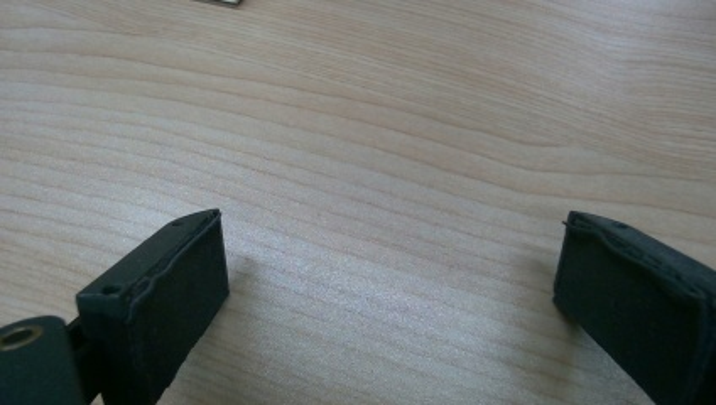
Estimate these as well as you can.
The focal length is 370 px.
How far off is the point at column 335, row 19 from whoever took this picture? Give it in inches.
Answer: 5.9 inches
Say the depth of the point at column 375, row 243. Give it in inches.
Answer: 4.2 inches
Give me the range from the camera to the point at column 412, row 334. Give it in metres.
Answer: 0.095 metres
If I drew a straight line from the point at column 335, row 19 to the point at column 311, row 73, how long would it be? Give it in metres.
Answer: 0.031 metres
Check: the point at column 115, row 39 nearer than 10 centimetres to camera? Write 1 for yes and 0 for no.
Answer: 0
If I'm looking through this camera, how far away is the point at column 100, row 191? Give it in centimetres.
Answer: 11.5 centimetres
